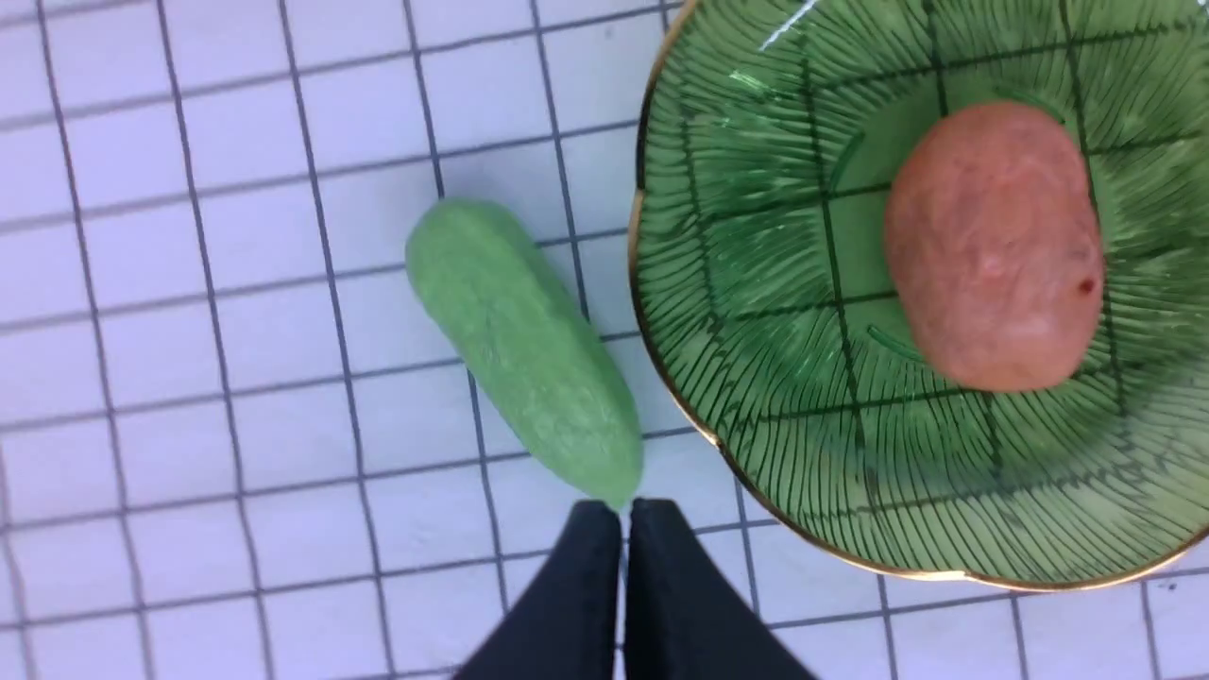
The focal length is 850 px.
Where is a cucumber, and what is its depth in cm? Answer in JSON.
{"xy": [493, 296], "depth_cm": 28.2}
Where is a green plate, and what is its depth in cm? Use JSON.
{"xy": [1034, 489], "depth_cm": 31.1}
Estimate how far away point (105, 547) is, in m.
0.34
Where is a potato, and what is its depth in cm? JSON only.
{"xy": [993, 228], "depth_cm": 25.9}
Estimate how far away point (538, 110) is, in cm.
32.5
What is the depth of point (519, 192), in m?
0.33
